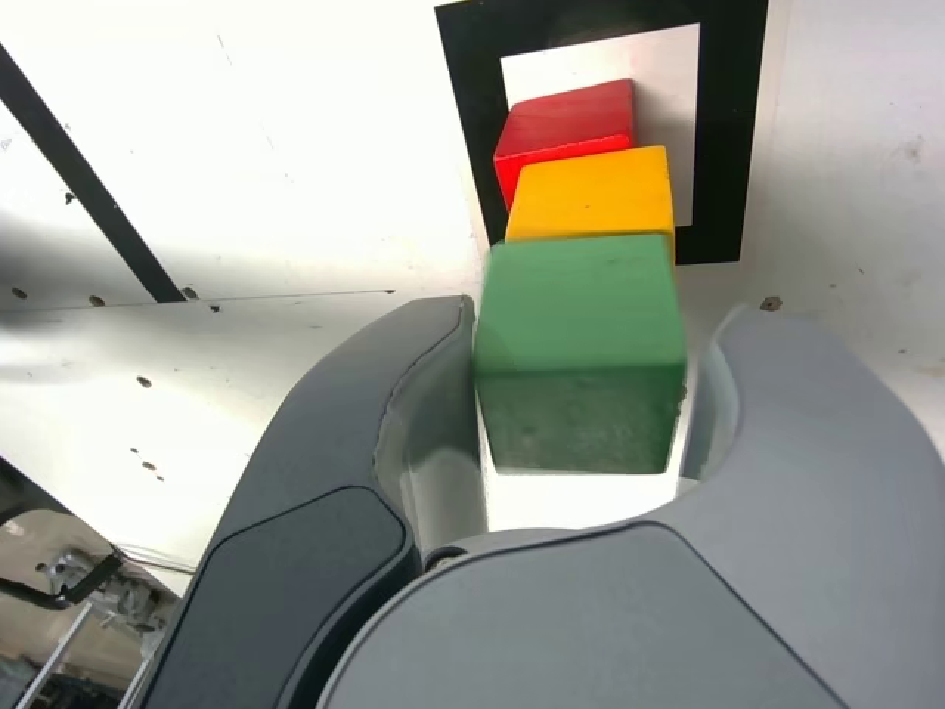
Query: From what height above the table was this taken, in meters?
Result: about 0.199m
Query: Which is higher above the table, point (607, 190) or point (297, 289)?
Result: point (607, 190)
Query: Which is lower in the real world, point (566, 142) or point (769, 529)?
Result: point (566, 142)
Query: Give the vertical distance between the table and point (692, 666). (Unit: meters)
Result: about 0.180m
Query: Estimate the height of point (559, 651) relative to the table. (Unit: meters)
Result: about 0.181m
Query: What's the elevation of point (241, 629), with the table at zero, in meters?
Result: about 0.182m
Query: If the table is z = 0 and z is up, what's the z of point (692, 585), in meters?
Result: about 0.173m
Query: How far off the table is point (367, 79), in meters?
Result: about 0.000m
